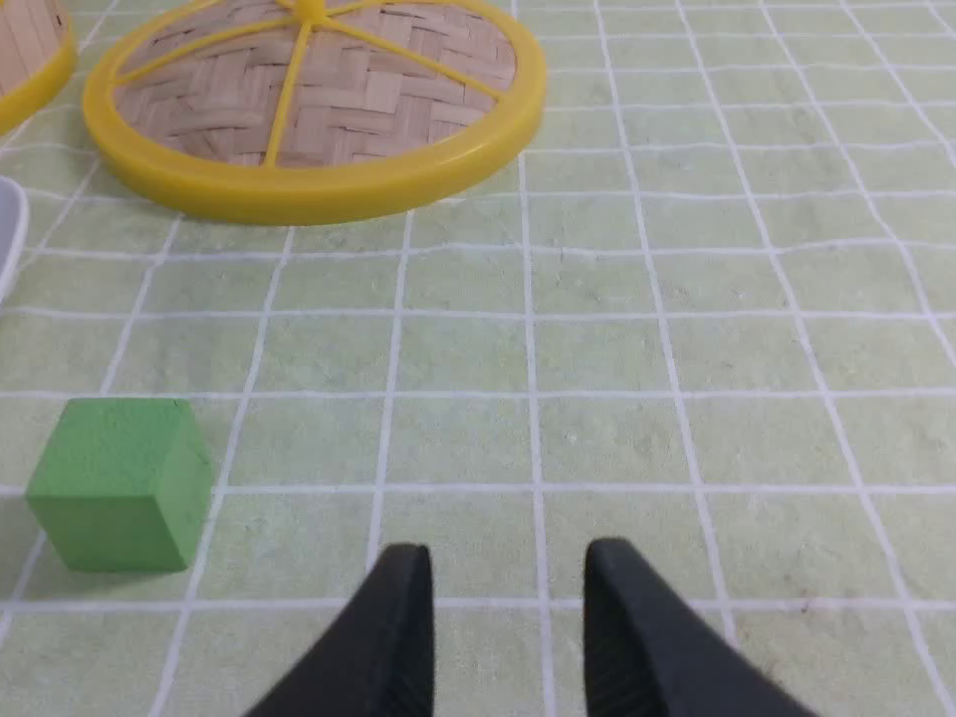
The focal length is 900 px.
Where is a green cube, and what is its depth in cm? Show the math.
Position in the image: (113, 483)
Edge pixels: (27, 485), (213, 485)
Span in the image = 213 - 27 = 186 px
Actual span: about 5.0 cm
Depth = focal length * actual span / span in the image = 900 * 5.0 / 186 = 24.2 cm
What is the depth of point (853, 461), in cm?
26.4
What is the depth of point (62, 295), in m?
0.33
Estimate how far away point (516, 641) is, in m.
0.22
